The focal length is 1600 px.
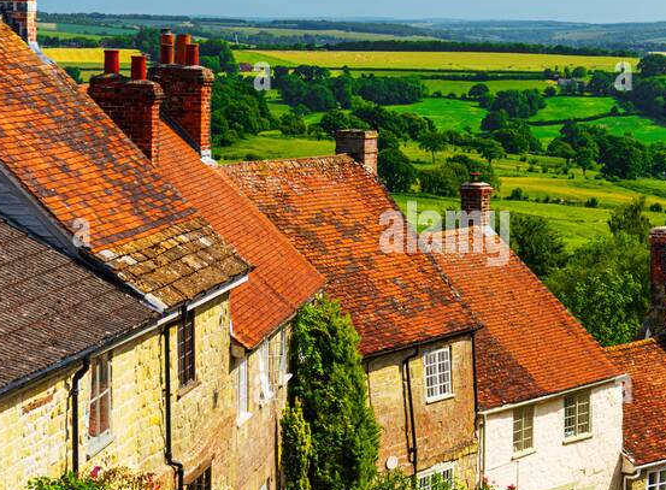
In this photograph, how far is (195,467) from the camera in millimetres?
20977

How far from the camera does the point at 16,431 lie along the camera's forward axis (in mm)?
15905

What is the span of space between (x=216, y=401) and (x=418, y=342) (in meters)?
8.48

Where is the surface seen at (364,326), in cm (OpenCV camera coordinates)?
(58, 151, 2939)

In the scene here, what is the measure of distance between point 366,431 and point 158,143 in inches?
235

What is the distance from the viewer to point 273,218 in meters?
30.6

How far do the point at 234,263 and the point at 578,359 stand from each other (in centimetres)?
1591

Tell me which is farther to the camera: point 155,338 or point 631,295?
point 631,295

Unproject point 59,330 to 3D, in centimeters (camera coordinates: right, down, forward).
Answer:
(-288, 91, 1710)

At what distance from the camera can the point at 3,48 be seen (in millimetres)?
22648

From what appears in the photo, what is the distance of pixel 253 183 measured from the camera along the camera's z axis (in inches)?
1218

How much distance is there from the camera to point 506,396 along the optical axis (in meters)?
33.9

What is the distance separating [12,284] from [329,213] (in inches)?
555

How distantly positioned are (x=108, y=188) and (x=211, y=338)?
2.44 meters

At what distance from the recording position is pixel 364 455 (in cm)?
2697

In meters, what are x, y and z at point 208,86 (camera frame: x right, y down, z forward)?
(-2.25, -2.90, 29.46)

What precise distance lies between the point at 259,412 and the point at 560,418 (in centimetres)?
1202

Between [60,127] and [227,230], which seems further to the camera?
[227,230]

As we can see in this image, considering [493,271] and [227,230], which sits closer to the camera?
[227,230]

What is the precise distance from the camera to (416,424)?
3074 centimetres

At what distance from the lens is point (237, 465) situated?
77.4ft

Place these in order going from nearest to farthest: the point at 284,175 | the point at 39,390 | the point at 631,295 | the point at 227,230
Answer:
1. the point at 39,390
2. the point at 227,230
3. the point at 284,175
4. the point at 631,295

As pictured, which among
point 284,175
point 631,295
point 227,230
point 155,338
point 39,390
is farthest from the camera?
point 631,295
